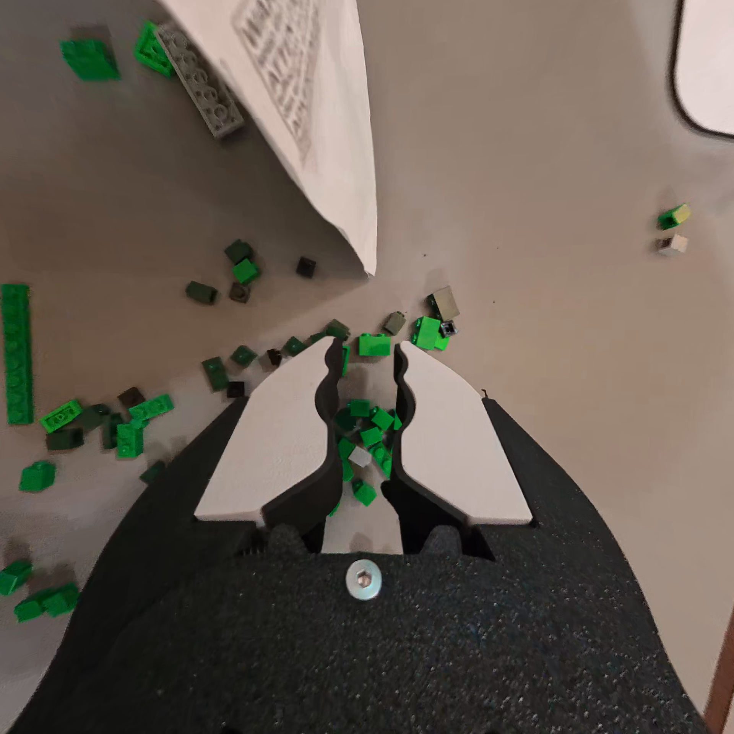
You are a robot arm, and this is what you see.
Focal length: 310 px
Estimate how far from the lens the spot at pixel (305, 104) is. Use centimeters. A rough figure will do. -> roughly 7 cm
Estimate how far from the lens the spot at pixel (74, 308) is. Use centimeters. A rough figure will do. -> roughly 15 cm
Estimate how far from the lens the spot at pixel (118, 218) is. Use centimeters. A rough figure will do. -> roughly 15 cm
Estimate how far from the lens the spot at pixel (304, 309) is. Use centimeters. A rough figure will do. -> roughly 16 cm
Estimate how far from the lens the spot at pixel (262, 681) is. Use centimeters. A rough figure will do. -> roughly 4 cm
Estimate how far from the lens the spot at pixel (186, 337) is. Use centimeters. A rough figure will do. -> roughly 15 cm
